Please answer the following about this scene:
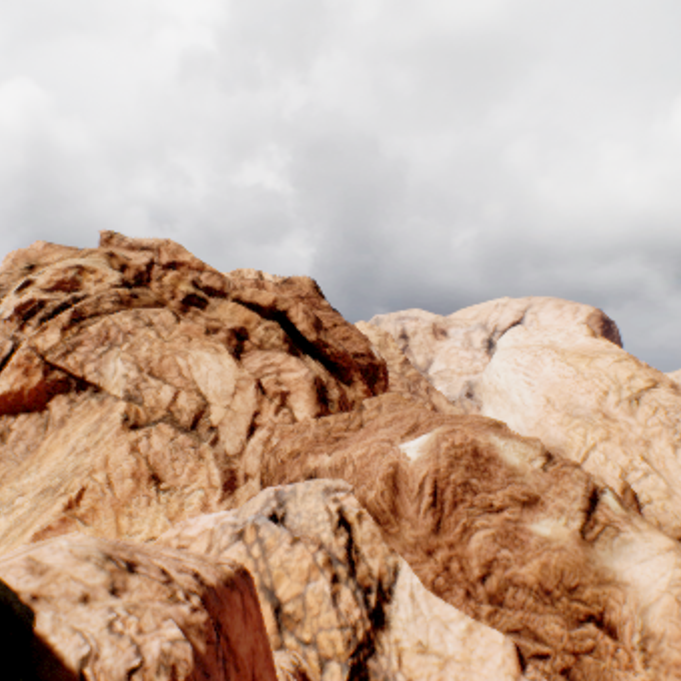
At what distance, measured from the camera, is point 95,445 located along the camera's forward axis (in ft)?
115

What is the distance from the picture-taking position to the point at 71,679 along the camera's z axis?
20.7ft

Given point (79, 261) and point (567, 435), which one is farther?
point (79, 261)

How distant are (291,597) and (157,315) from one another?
849 inches

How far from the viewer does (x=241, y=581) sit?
10.8 metres

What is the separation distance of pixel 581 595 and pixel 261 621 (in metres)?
20.1

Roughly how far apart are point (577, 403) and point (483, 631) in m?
15.0

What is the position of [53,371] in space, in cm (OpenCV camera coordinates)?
(-1732, 184, 3820)

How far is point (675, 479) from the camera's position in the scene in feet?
109

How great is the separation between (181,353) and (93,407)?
20.1 feet

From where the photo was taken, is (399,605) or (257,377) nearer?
(399,605)

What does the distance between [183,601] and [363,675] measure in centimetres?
1990

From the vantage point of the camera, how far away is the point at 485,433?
30.6m

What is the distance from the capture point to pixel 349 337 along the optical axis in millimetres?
55955

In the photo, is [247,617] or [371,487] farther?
[371,487]

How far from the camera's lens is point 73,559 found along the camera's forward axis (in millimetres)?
8126

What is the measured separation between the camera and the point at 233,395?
1593 inches

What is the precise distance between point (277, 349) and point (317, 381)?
404 cm

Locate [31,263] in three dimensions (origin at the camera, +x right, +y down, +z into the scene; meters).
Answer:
(-21.98, -5.46, 44.34)

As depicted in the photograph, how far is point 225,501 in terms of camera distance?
3599 cm

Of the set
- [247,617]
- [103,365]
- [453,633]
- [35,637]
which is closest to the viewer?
[35,637]

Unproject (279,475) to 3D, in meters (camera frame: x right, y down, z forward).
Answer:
(-3.56, 7.65, 37.21)

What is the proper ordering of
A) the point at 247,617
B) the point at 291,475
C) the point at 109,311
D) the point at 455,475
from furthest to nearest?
1. the point at 109,311
2. the point at 291,475
3. the point at 455,475
4. the point at 247,617
